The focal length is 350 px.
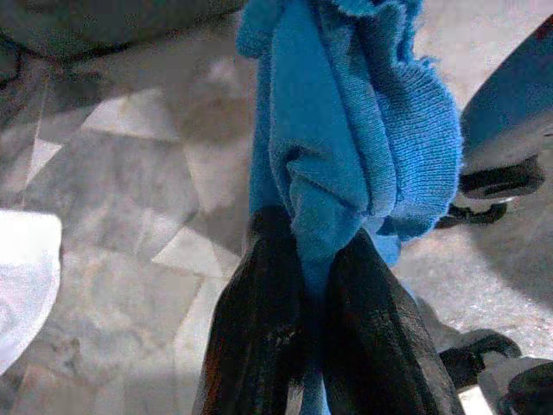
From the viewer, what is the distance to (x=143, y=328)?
77.5cm

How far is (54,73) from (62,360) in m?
0.794

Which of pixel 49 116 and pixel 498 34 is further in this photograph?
pixel 49 116

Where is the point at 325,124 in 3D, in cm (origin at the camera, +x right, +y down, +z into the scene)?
(0.9, -1.6, 6.7)

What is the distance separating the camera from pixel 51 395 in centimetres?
78.7

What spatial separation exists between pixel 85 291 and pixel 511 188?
0.880 meters

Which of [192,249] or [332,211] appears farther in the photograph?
[192,249]

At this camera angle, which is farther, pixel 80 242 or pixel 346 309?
pixel 80 242

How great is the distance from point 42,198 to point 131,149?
0.279 m

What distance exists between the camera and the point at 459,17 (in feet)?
2.621

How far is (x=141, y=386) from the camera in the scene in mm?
745

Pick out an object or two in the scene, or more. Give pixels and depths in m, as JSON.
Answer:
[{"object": "blue garment", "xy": [345, 130], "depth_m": 0.067}]

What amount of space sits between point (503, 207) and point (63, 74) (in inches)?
46.07

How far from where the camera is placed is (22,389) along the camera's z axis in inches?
31.77

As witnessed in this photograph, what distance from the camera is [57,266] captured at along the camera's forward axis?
828 mm

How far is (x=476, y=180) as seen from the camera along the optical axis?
39.5cm

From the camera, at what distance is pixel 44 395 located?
0.791 meters

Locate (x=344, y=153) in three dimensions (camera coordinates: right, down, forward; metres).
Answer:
(0.013, -0.010, 0.066)
